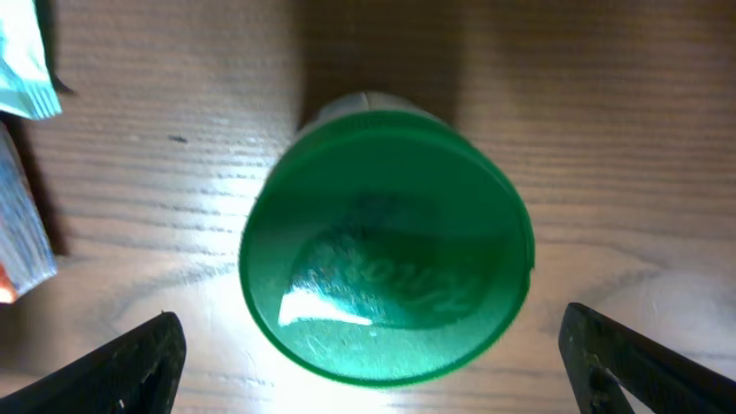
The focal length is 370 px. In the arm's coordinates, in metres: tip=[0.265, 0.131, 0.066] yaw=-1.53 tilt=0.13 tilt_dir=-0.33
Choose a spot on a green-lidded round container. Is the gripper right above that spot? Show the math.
Green-lidded round container: at (385, 276)
Going straight down, the gripper lands at: (357, 229)
Error right in the picture ≈ 0.005 m
Error up in the picture ≈ 0.021 m, ignoring height (the point only appears below the landing spot because of the viewpoint)
Picture right, in the arm's axes = (cos(yaw), sin(yaw)) = (cos(-1.53), sin(-1.53)) = (0.041, -0.999)
Picture up, in the arm's axes = (-sin(yaw), cos(yaw)) = (0.999, 0.041)
Move = error right × picture right + error up × picture up = 0.005 × (0.041, -0.999) + 0.021 × (0.999, 0.041) = (0.021, -0.004) m
Goal = tip + move = (0.265, 0.131) + (0.021, -0.004) = (0.286, 0.127) m
Distance to move = √(0.021² + (-0.004)²) = 0.021 m
Lined up (within 0.02 m)? 0.021 ≥ 0.02, so no
